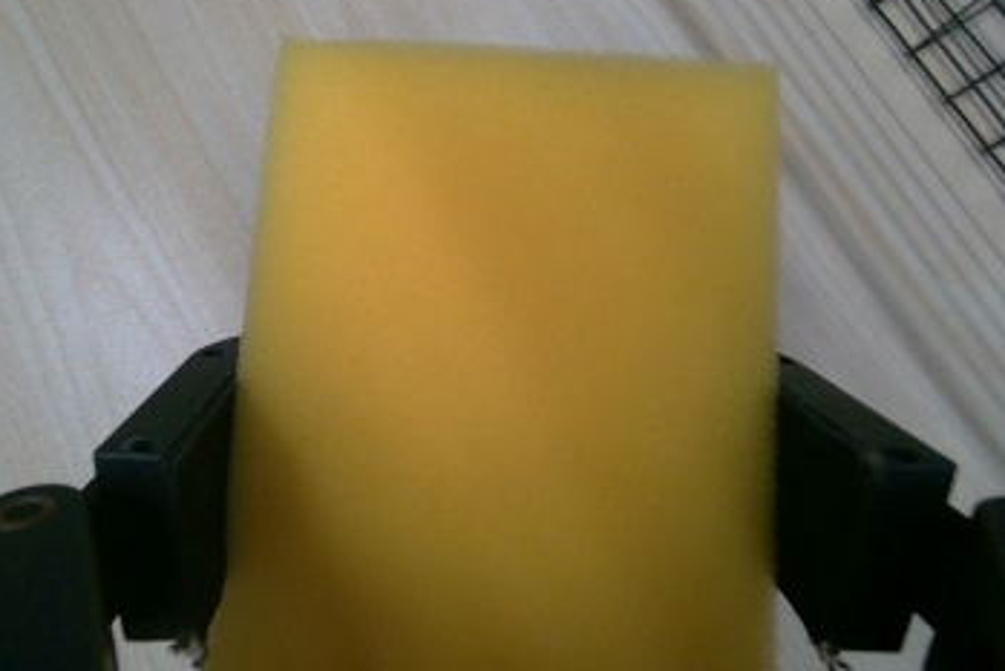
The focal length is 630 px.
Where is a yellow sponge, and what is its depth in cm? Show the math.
Position in the image: (574, 482)
Edges: (243, 356), (773, 362)
Span in the image = sqrt((773 - 243)**2 + (362 - 356)**2) = 530 px
Real span ~ 6.6 cm
Depth = focal length * real span / span in the image = 630 * 6.6 / 530 = 7.8 cm
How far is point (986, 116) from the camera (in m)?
0.137
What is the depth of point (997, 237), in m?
0.133
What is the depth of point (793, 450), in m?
0.075
